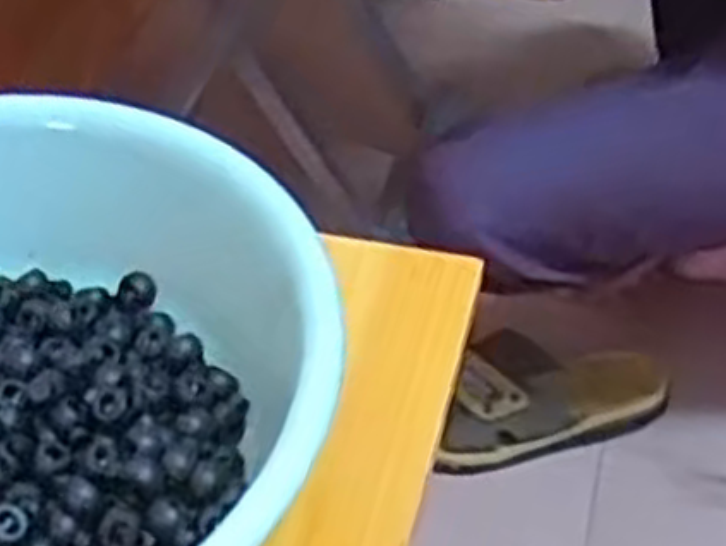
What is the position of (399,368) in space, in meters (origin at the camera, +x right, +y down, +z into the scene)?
(0.015, 0.042, 0.542)

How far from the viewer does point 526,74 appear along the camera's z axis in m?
1.590

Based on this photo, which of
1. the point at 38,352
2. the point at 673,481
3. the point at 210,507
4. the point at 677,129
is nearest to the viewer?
the point at 210,507

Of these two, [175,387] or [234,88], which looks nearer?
[175,387]

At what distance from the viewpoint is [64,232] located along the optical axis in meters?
0.556

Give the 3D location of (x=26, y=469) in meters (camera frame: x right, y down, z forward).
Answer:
(-0.130, 0.076, 0.460)

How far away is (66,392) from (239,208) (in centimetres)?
10.5

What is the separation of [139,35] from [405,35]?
310 mm

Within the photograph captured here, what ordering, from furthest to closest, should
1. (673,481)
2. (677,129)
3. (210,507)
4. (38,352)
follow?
1. (673,481)
2. (677,129)
3. (38,352)
4. (210,507)

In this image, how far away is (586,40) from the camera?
156.4 centimetres

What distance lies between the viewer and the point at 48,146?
53.1 cm

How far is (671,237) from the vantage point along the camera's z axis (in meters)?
0.917

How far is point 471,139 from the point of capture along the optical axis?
913 millimetres

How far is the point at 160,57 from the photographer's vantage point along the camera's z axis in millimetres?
1160

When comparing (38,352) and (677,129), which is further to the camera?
(677,129)

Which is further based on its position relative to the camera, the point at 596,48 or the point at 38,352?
the point at 596,48

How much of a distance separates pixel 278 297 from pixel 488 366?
23.57 inches

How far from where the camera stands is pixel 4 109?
0.530m

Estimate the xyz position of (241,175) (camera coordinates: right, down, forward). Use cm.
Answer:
(-5.1, -4.0, 50.6)

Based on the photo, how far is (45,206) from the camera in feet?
1.799

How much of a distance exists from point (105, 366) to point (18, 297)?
0.205 feet

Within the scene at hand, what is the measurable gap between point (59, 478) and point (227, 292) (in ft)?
0.383

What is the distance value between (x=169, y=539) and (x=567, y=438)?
2.327 feet
